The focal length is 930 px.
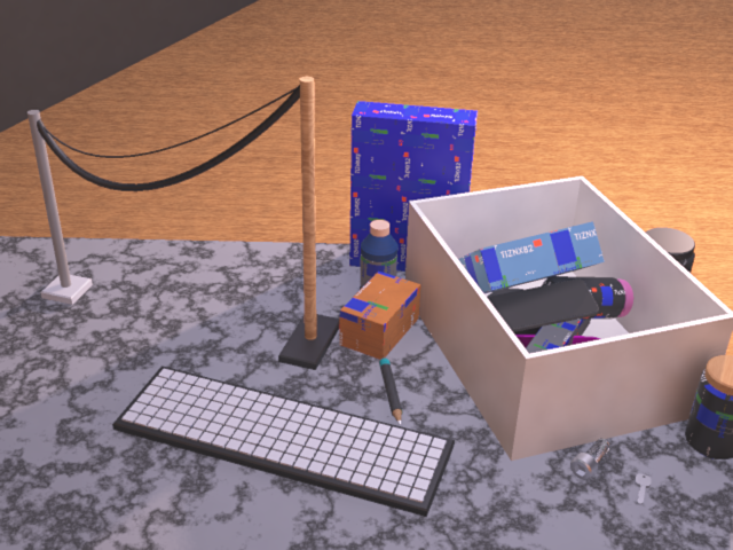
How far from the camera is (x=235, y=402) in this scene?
4.150 ft

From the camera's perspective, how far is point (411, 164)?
1.46 meters

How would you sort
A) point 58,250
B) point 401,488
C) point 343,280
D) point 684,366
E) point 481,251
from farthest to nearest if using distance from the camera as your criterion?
1. point 343,280
2. point 58,250
3. point 481,251
4. point 684,366
5. point 401,488

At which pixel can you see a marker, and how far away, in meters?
(391,390), 1.296 meters

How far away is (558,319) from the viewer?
1.28 metres

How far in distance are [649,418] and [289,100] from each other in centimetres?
63.9

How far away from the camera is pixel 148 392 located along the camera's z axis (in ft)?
4.20

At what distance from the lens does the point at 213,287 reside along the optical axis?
152.4 cm

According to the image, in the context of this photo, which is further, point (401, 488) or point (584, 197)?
point (584, 197)

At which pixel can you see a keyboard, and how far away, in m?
[290,439], 1.208 m

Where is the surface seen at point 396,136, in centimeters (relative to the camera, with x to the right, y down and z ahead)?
(4.7, -21.3, 143.9)

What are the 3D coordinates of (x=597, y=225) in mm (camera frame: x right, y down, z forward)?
(366, -79, 1477)

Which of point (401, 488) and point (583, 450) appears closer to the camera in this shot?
point (401, 488)

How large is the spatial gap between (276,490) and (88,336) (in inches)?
17.12

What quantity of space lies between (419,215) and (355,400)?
0.30 metres

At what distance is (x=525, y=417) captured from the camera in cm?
117.1

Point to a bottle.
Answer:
(378, 252)

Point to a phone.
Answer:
(545, 305)

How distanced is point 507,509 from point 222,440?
37.2 cm

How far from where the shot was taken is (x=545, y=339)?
134.5 cm

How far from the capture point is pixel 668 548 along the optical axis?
1095 millimetres
